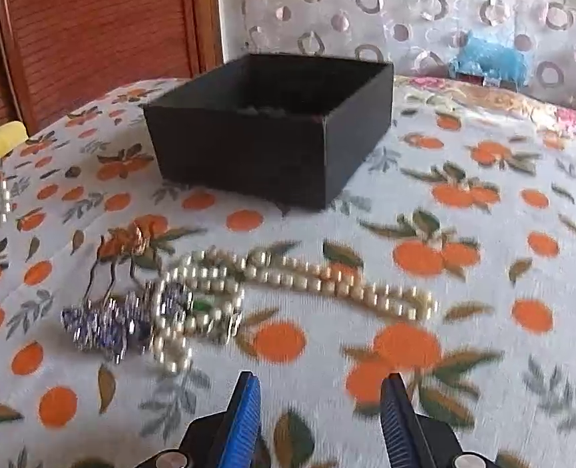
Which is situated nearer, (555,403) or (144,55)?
(555,403)

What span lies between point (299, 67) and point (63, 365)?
0.267 meters

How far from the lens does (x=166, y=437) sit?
0.134 m

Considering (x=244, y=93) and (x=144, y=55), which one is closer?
(x=244, y=93)

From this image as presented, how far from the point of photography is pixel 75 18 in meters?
0.878

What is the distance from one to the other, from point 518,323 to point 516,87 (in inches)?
75.62

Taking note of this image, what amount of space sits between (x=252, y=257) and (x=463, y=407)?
0.122 metres

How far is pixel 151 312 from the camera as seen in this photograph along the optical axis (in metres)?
0.166

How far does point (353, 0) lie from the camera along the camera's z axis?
73.92 inches

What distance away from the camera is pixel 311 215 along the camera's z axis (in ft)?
0.755

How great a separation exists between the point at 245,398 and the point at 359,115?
7.23 inches

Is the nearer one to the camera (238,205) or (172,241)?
(172,241)

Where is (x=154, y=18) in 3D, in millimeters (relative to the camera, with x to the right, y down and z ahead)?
(-436, -700, 1144)

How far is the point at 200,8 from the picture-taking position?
1.303 metres

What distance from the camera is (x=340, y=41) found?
2037 millimetres

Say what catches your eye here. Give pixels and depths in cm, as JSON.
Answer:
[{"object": "orange-print cloth", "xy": [489, 261], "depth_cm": 19.0}]

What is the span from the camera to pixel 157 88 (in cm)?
47.1

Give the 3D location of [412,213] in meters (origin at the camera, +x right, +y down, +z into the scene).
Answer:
(0.070, -0.013, 0.225)
